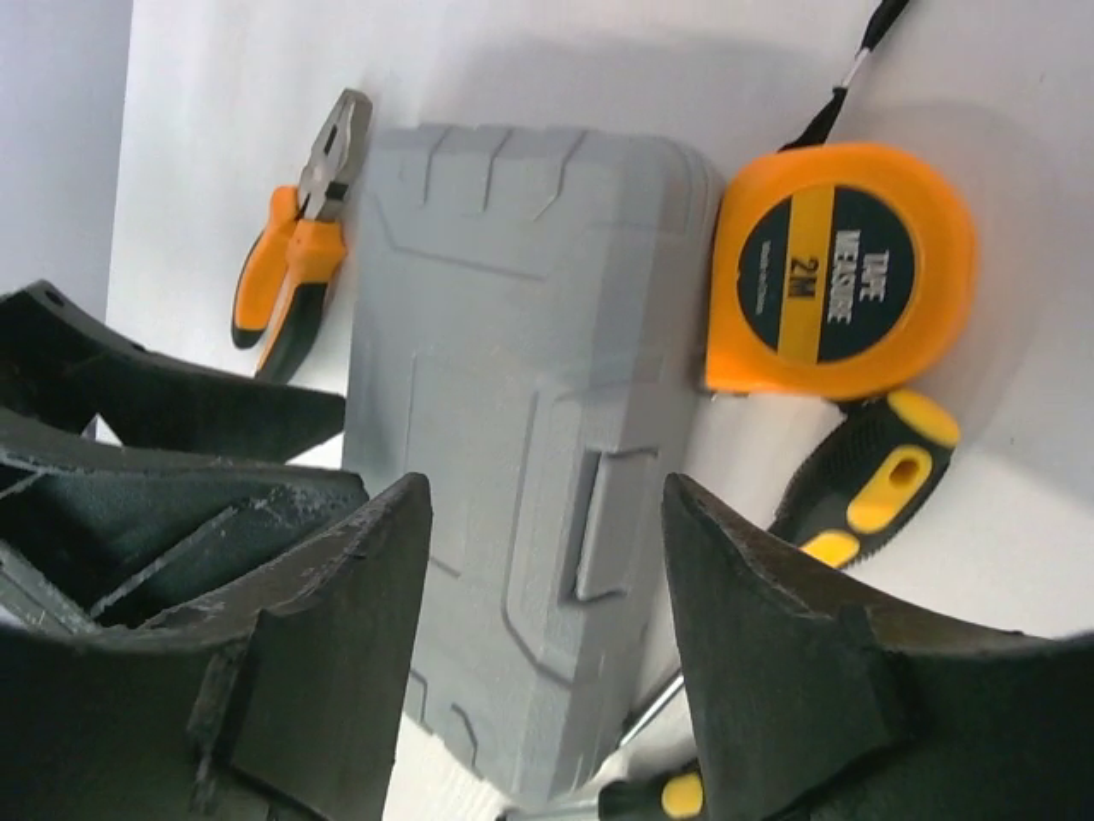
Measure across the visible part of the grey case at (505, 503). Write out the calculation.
Physical size ~ 19.1 cm
Opposite edges: (476, 772), (547, 130)
Size in pixels = sqrt((547 - 476)**2 + (772 - 130)**2) = 646 px
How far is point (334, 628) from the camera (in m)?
0.08
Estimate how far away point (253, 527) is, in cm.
20.3
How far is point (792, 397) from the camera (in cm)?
18.1
